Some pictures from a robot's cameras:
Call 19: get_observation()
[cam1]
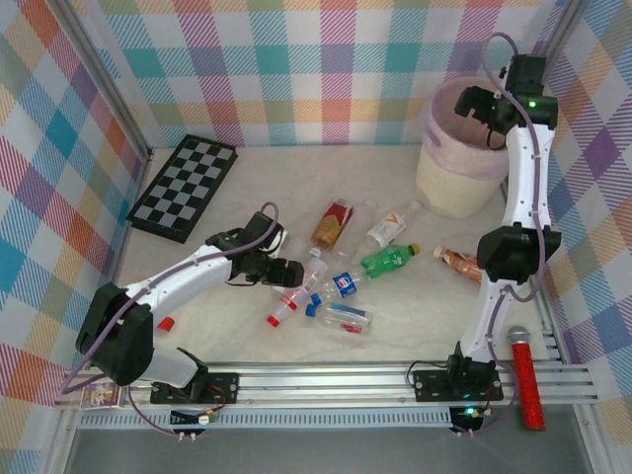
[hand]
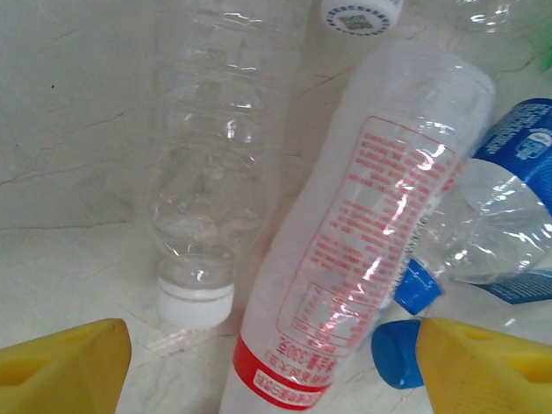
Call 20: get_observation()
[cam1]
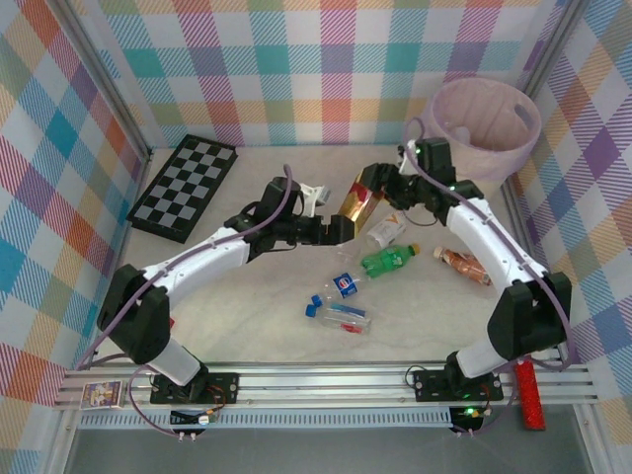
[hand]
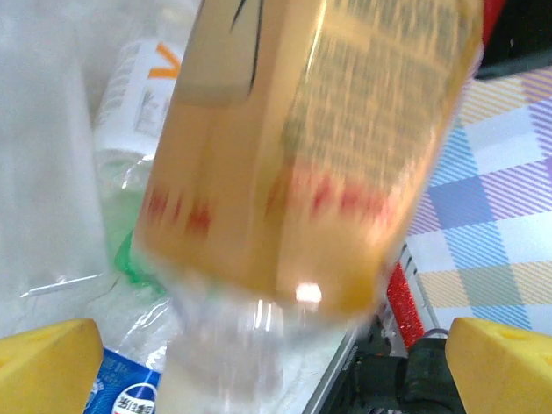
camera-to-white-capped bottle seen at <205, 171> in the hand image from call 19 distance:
15cm.
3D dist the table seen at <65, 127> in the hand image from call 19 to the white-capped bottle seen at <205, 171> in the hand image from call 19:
6cm.
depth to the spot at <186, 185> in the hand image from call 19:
15cm.
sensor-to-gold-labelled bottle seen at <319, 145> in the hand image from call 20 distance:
8cm.
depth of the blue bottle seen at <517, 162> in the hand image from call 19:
15cm.
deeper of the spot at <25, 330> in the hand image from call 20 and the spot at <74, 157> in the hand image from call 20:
The spot at <74, 157> in the hand image from call 20.
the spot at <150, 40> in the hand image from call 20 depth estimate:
26cm.
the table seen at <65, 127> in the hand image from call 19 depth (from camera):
14cm.
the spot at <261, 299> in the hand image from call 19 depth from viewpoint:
14cm.
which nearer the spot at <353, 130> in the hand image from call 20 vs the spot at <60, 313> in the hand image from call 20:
The spot at <353, 130> in the hand image from call 20.
